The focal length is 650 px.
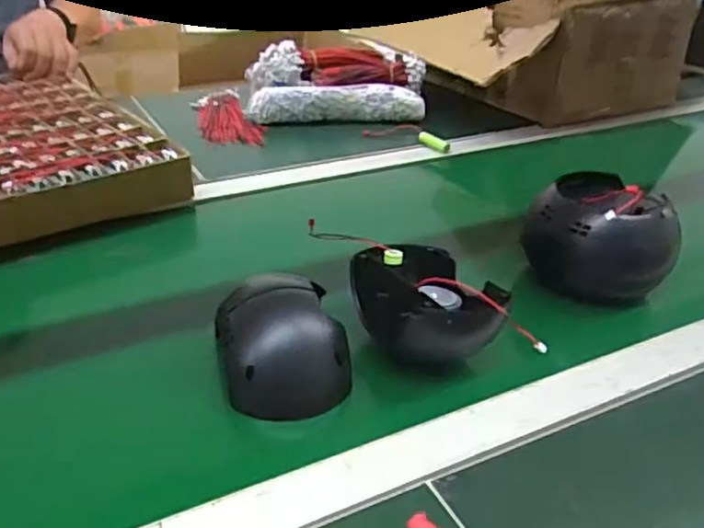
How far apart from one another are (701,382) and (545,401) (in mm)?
138

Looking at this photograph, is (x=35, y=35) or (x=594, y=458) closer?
(x=594, y=458)

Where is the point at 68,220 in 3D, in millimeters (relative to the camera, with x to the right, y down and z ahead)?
(-288, -44, 649)

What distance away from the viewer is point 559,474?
0.430 m

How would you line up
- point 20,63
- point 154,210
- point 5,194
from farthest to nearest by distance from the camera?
point 20,63 > point 154,210 > point 5,194

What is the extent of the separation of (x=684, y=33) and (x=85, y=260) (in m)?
0.978

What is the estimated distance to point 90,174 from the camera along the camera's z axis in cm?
67.7

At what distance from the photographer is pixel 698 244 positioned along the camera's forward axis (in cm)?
81.7

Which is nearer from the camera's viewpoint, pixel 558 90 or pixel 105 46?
pixel 558 90

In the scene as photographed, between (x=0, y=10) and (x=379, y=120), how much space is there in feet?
2.151

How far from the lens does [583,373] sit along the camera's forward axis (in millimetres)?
523

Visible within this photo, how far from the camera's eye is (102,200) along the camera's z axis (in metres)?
0.667

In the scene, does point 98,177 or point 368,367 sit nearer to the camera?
point 368,367

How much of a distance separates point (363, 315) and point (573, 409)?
0.169 metres

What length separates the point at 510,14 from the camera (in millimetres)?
1010

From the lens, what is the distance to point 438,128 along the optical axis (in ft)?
3.950

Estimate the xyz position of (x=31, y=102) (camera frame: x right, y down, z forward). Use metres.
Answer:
(-0.435, -0.220, 0.866)

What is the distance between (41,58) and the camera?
93.3 centimetres

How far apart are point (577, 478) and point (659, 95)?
871 mm

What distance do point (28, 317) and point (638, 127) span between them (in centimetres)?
97.9

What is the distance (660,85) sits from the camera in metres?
1.097

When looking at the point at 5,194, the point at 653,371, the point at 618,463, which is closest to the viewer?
the point at 618,463

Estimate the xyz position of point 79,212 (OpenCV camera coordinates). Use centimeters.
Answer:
(-27.8, -5.3, 65.3)
